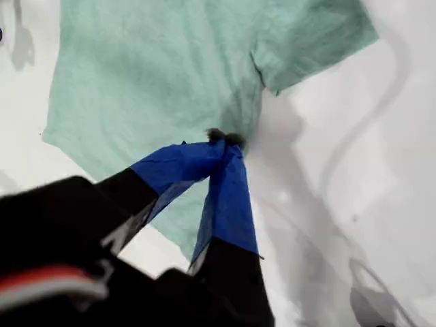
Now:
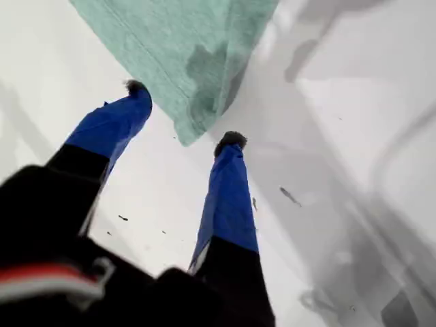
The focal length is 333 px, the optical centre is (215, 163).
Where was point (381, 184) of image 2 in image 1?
[301, 225]
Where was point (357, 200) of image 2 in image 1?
[293, 239]
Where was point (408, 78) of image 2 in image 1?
[292, 169]
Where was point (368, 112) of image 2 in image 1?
[282, 189]
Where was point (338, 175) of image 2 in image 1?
[280, 226]
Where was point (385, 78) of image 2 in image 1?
[283, 171]
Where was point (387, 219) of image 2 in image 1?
[312, 246]
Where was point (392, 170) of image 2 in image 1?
[303, 216]
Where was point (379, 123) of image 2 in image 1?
[288, 193]
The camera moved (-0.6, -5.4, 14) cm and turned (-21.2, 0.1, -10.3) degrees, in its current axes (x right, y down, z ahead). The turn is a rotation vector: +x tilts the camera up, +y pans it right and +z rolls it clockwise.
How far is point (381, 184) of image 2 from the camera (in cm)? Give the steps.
Same point in image 1: (301, 225)
Lens distortion: small
With the camera's turn undone = (301, 225) rotated by (21.2, -0.1, 10.3) degrees = (298, 115)
Parallax in x = 298 − 381 = -83 px
Pixels from centre = 298 − 215 = 83 px
Depth = (focal length × move right − pixels from centre × move ahead) / parallax = (333 × (-0.6) − 83 × 14) / (-83) = (-199.8 − 1162) / (-83) = -1361.8 / (-83) = 16.4 cm
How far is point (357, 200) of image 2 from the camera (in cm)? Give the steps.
Same point in image 1: (293, 239)
Lens distortion: small
With the camera's turn undone = (293, 239) rotated by (21.2, -0.1, 10.3) degrees = (287, 127)
Parallax in y = 127 − 200 = -73 px
Pixels from centre = 127 − 163 = -36 px
Depth = (focal length × move down − pixels from centre × move ahead) / parallax = (333 × (-5.4) − (-36) × 14) / (-73) = (-1798.2 − (-504)) / (-73) = -1294.2 / (-73) = 17.7 cm
